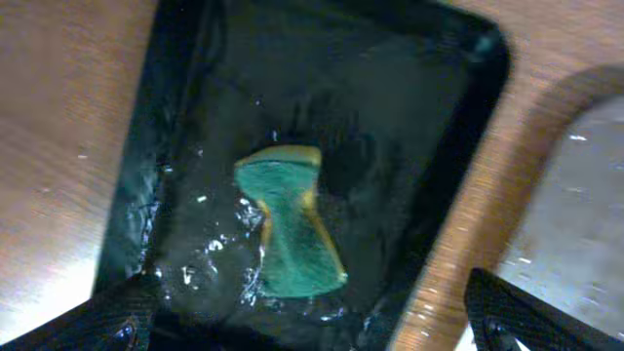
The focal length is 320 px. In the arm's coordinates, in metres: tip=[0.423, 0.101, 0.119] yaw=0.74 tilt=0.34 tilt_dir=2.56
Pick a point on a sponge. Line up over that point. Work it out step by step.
Sponge: at (288, 229)
Spot straight below the gripper: (327, 201)
Gap right in the image ≈ -0.023 m
Gap up in the image ≈ -0.012 m
Image right, in the arm's axes = (cos(yaw), sin(yaw)) = (cos(0.74), sin(0.74)) = (0.738, 0.674)
Image up, in the arm's axes = (-sin(yaw), cos(yaw)) = (-0.674, 0.738)
Move = gap right * image right + gap up * image up = -0.023 * (0.738, 0.674) + (-0.012) * (-0.674, 0.738) = (-0.009, -0.024) m
Target = tip + move = (0.423, 0.101) + (-0.009, -0.024) = (0.414, 0.077) m
Length of the move = sqrt((-0.009)^2 + (-0.024)^2) = 0.026 m
Lined up before moving (within 0.02 m)? 0.026 >= 0.02, so no
